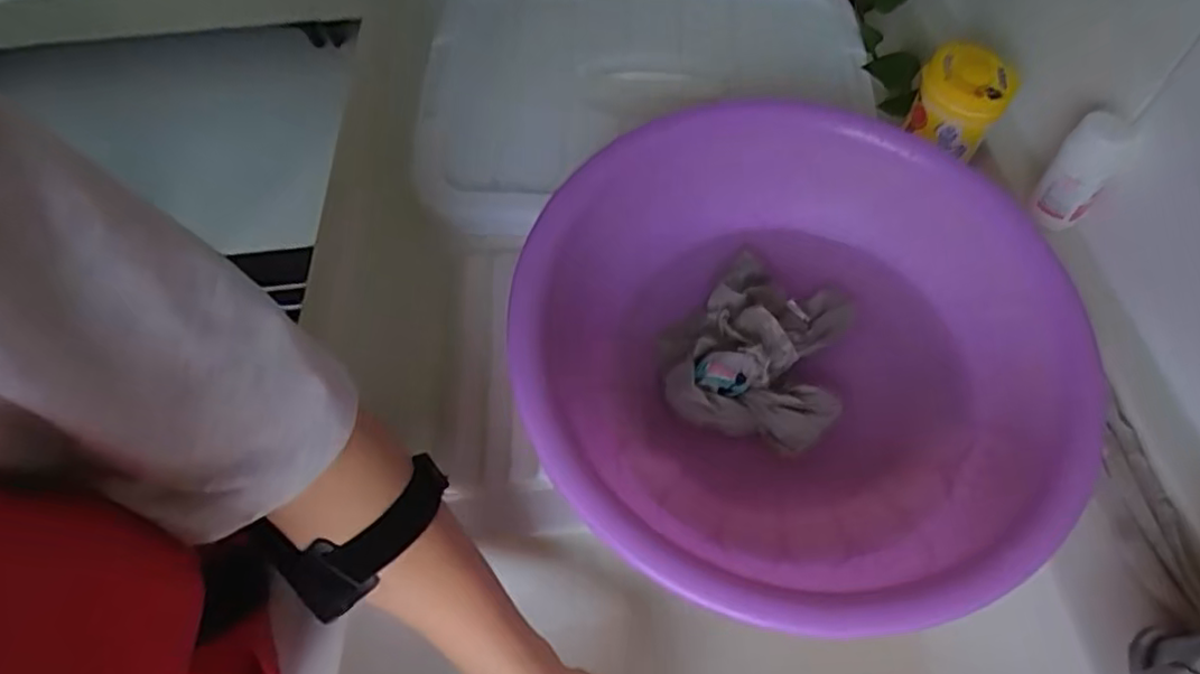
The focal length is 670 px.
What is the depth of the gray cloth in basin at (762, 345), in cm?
48.5
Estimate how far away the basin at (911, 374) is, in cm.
45.7
